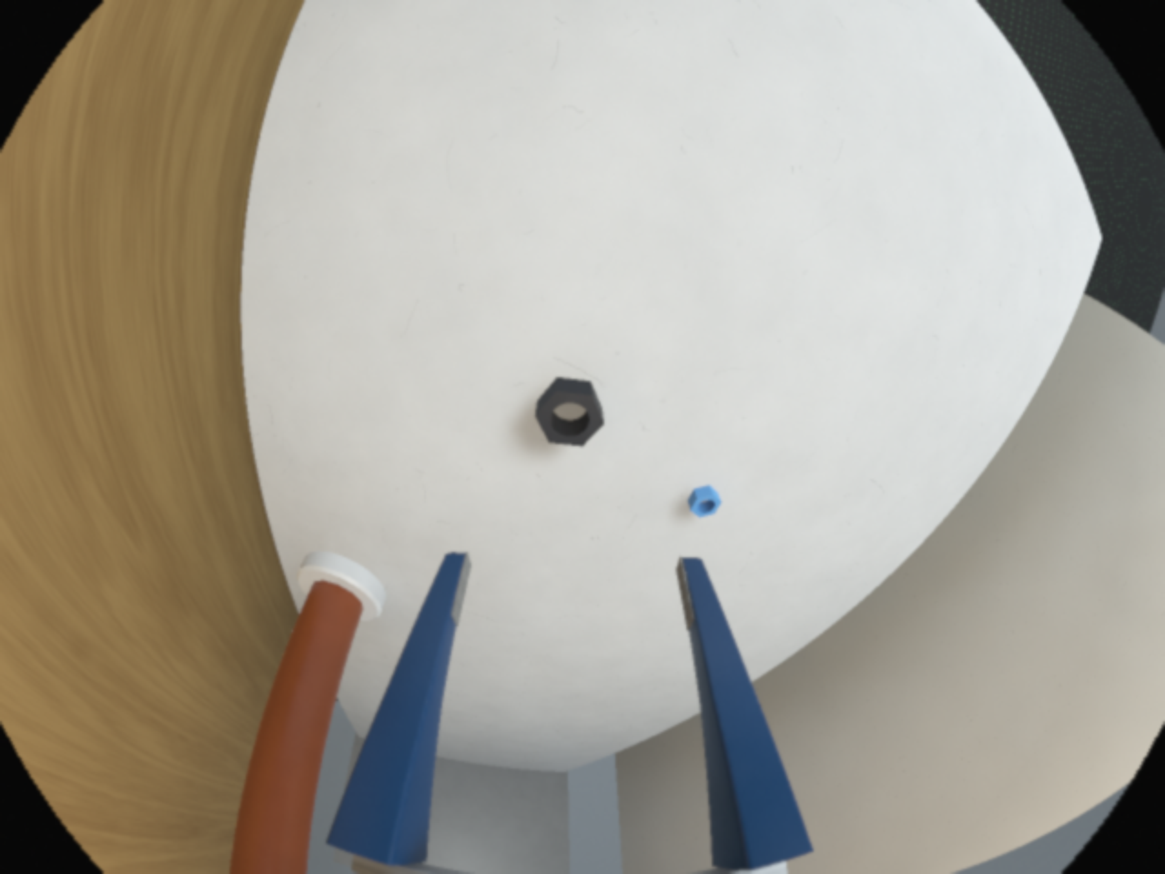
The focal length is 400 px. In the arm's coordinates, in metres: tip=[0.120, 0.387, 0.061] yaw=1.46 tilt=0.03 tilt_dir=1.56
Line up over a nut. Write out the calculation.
Nut: pixel (568, 426)
Going straight down, the gripper lands at: (571, 394)
Gap right in the image ≈ -0.001 m
Gap up in the image ≈ -0.016 m
Image right, in the arm's axes = (cos(yaw), sin(yaw)) = (cos(1.46), sin(1.46)) = (0.111, 0.994)
Image up, in the arm's axes = (-sin(yaw), cos(yaw)) = (-0.994, 0.111)
Move = gap right · image right + gap up · image up = -0.001 · (0.111, 0.994) + (-0.016) · (-0.994, 0.111) = (0.016, -0.003) m
Target = tip + move = (0.120, 0.387) + (0.016, -0.003) = (0.136, 0.384) m
Distance to move = √(0.016² + (-0.003)²) = 0.016 m
Lined up to begin with (within 0.02 m)? 0.016 < 0.02, so yes
